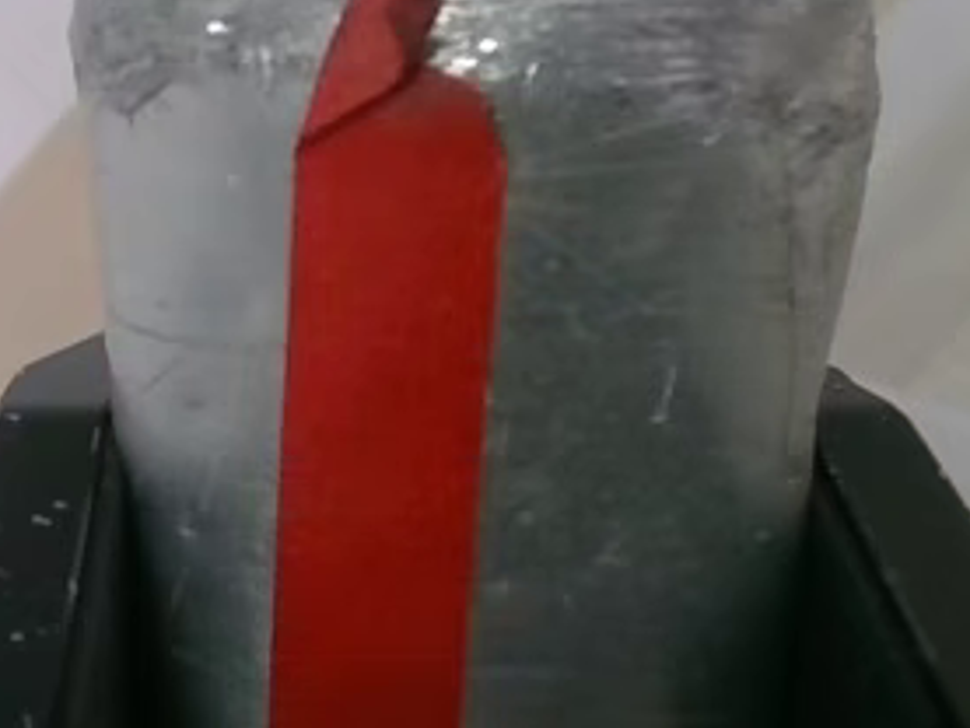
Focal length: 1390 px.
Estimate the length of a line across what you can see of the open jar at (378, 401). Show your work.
Actual size ≈ 3.5 cm
Edge pixels: (112, 409), (816, 390)
Size in pixels = √((816 - 112)² + (409 - 390)²) = 704 px
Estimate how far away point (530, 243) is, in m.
0.06
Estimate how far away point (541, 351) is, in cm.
6.1
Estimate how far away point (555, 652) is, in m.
0.07
